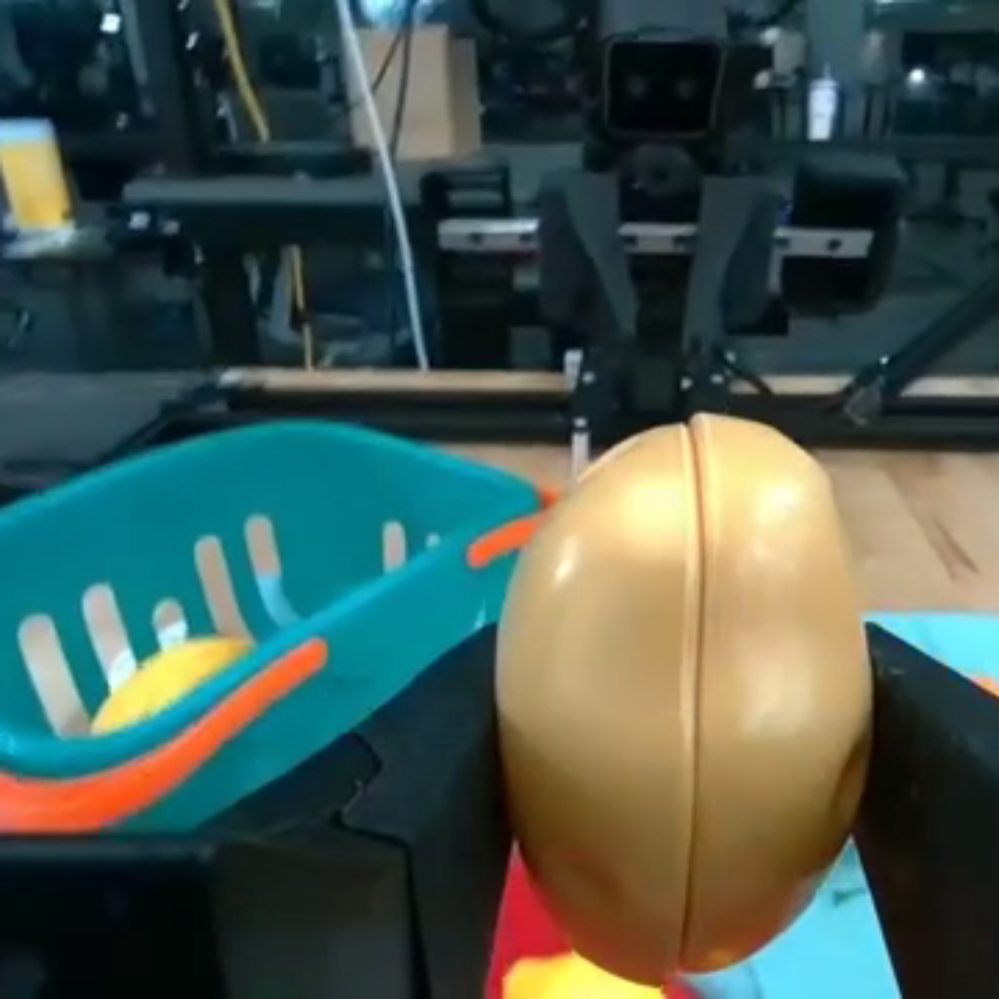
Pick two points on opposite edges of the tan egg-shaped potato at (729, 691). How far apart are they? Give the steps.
True size: about 3.4 cm
Edges: (500, 722), (866, 674)
Size in pixels = sqrt((866 - 500)^2 + (722 - 674)^2) = 369 px
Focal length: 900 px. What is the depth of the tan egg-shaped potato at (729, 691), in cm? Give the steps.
Distance = focal length * true size / size in pixels = 900 * 3.4 / 369 = 8.3 cm
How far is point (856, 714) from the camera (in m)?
0.084
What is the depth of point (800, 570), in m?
0.082
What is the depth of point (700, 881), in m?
0.080
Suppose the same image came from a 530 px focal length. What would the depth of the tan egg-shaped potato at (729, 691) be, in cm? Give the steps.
Distance = focal length * true size / size in pixels = 530 * 3.4 / 369 = 4.9 cm
